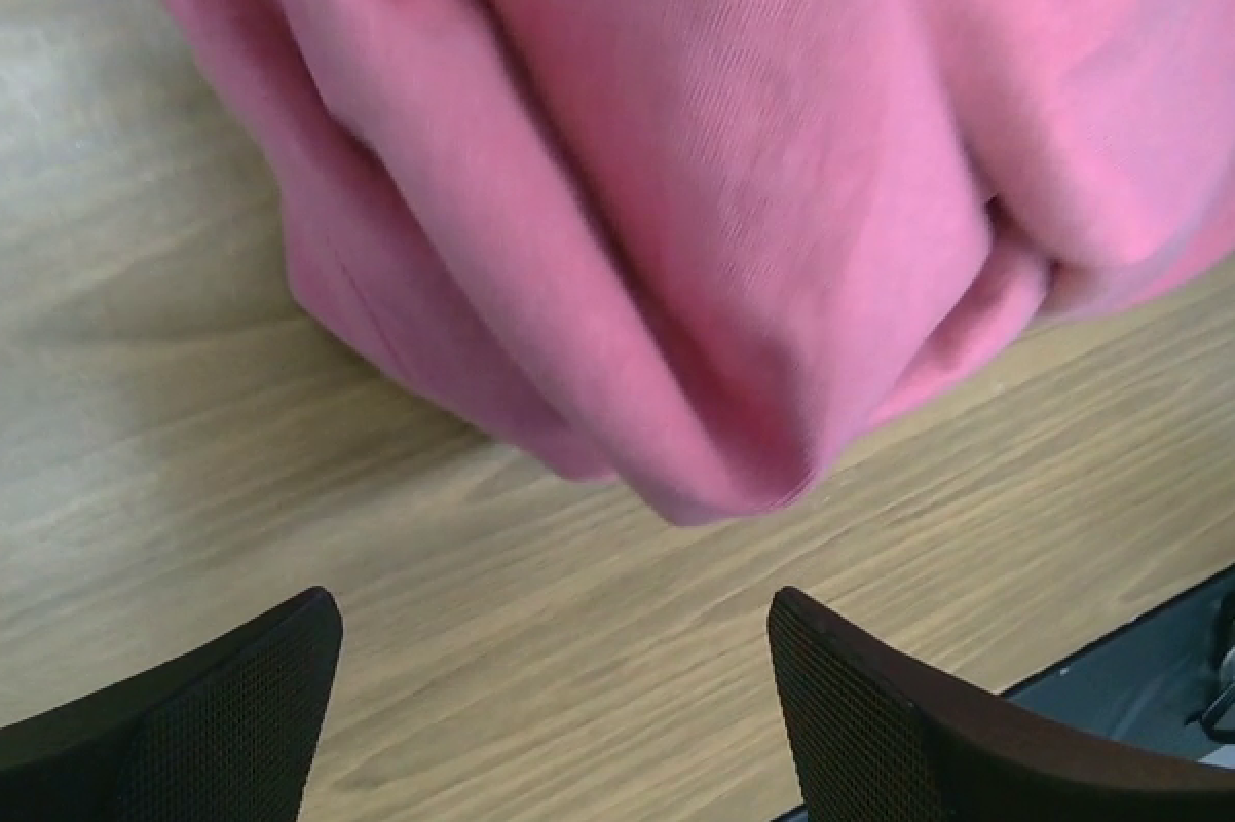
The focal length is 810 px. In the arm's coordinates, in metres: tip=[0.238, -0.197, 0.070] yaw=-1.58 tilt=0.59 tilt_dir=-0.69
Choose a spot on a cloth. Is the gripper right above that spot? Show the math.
Cloth: pixel (675, 241)
Spot straight below the gripper: (465, 489)
Offset right in the image ≈ 0.012 m
Offset up in the image ≈ 0.066 m
Image right, in the arm's axes = (cos(yaw), sin(yaw)) = (cos(-1.58), sin(-1.58)) = (-0.009, -1.000)
Image up, in the arm's axes = (-sin(yaw), cos(yaw)) = (1.000, -0.009)
Move = offset right × image right + offset up × image up = 0.012 × (-0.009, -1.000) + 0.066 × (1.000, -0.009) = (0.066, -0.013) m
Target = tip + move = (0.238, -0.197) + (0.066, -0.013) = (0.304, -0.210) m
Length of the move = √(0.066² + (-0.013)²) = 0.067 m
Lined up (within 0.02 m)? 0.067 ≥ 0.02, so no
